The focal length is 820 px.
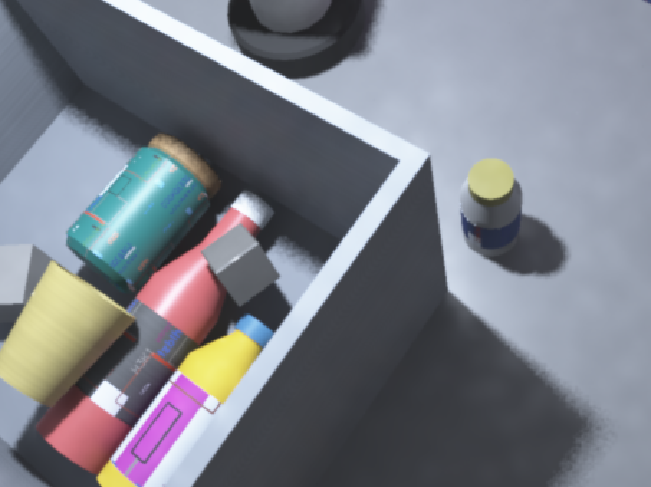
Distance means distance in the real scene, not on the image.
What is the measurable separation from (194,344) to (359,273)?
0.220 meters

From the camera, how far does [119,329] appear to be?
566mm

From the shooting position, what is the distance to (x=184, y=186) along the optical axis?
626 millimetres

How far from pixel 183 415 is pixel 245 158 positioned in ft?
0.639

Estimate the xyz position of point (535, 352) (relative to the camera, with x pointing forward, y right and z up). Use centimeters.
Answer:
(59.7, 14.9, -7.8)

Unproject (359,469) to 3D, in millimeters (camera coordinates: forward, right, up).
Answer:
(588, 24, -159)

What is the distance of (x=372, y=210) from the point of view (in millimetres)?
418

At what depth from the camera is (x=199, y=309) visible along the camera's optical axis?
0.599 metres

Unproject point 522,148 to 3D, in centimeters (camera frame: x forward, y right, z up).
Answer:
(65.7, 15.6, 7.5)

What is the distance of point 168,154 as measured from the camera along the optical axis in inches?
24.87

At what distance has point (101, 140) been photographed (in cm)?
73.0

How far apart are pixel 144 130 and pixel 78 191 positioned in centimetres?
8.0

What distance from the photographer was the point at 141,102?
67.6 centimetres

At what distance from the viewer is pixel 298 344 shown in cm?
40.5

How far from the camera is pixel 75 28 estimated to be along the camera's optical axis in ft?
1.980
